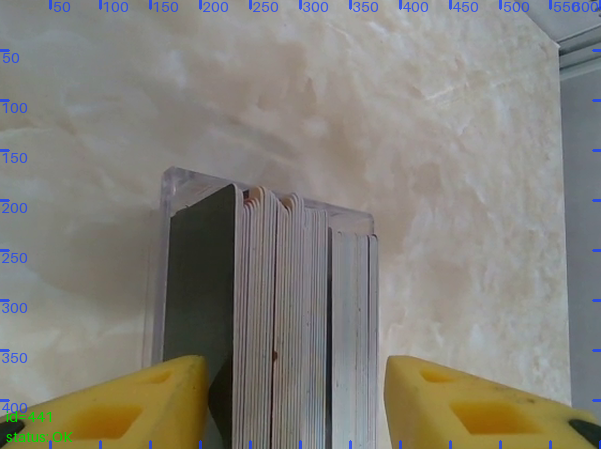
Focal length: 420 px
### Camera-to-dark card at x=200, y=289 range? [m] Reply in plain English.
It's 0.112 m away.

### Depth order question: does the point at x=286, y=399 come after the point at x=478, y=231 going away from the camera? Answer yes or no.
No

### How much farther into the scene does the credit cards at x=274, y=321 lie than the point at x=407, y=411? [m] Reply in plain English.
The credit cards at x=274, y=321 are farther by 0.027 m.

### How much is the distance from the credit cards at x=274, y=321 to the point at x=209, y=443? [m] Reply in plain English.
Roughly 0.032 m.

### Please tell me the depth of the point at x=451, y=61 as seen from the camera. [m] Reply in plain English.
0.324 m, roughly.

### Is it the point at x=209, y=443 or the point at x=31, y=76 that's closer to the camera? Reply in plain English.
Looks like the point at x=209, y=443.

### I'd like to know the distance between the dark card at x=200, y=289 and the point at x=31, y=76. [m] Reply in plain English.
It's about 0.099 m.

